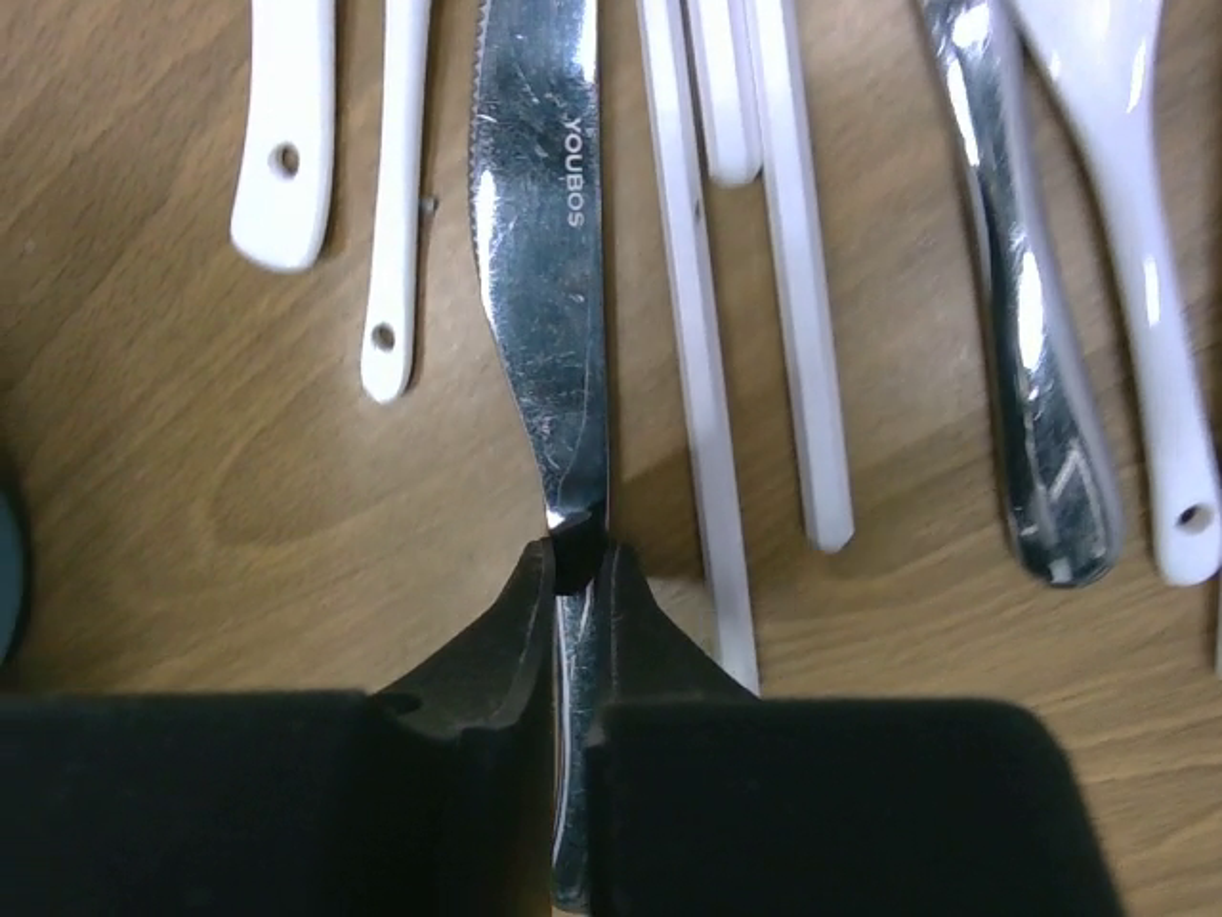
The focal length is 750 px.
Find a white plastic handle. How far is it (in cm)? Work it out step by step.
Pixel: (277, 228)
Edges: (247, 130), (333, 138)
Size in pixels = √((333 − 247)² + (138 − 130)²) = 86 px
True size ≈ 1.5 cm
Depth = focal length × true size / size in pixels = 750 × 1.5 / 86 = 13.1 cm
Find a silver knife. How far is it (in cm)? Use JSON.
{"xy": [537, 172], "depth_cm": 12.2}
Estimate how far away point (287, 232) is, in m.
0.13
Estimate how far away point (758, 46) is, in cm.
11.0
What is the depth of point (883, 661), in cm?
14.8
